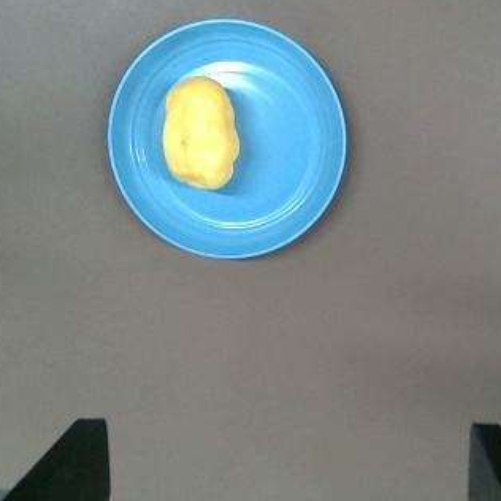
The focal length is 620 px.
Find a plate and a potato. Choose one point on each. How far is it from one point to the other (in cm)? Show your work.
Plate: pixel (300, 168), depth ≈ 52.9 cm
Potato: pixel (200, 135), depth ≈ 48.0 cm
Difference in the image plane ≈ 7.9 cm
Depth difference = 52.9 - 48.0 = 4.9 cm
Total distance = √(difference in the image plane² + depth difference²) = √(7.9² + 4.9²) = 9.3 cm
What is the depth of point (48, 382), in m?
0.567
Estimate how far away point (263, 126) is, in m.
0.526
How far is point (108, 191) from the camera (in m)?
0.540
